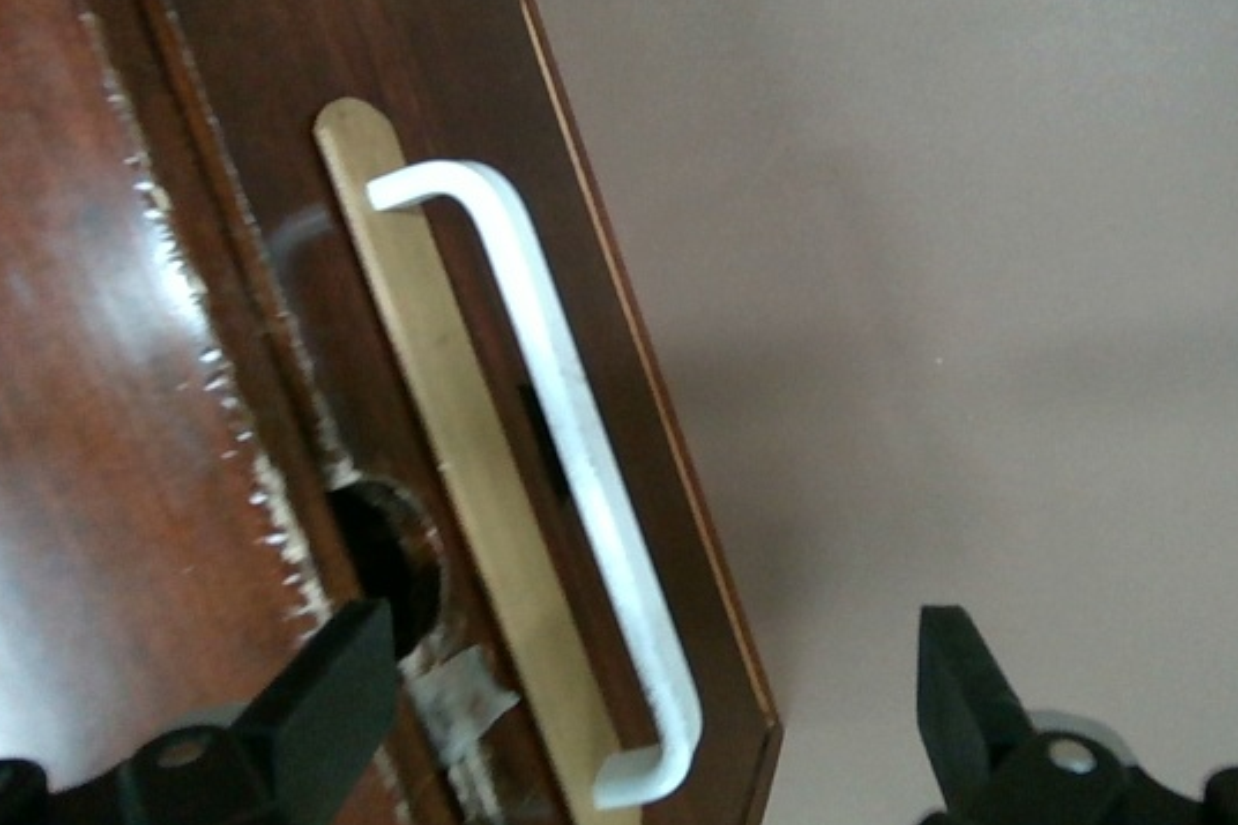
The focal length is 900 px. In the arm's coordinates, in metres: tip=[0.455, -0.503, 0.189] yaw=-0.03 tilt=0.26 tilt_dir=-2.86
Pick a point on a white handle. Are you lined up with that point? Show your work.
White handle: pixel (640, 777)
Spot straight below the gripper: (810, 388)
Gap right in the picture ≈ -0.020 m
Gap up in the picture ≈ -0.062 m
Picture right, in the arm's axes = (cos(yaw), sin(yaw)) = (cos(-0.03), sin(-0.03)) = (1.000, -0.030)
Picture up, in the arm's axes = (-sin(yaw), cos(yaw)) = (0.030, 1.000)
Move = gap right × picture right + gap up × picture up = -0.020 × (1.000, -0.030) + (-0.062) × (0.030, 1.000) = (-0.022, -0.061) m
New position = tip + move = (0.455, -0.503) + (-0.022, -0.061) = (0.433, -0.564) m
Distance to move = √((-0.022)² + (-0.061)²) = 0.065 m
Lined up (within 0.02 m)? 0.065 ≥ 0.02, so no
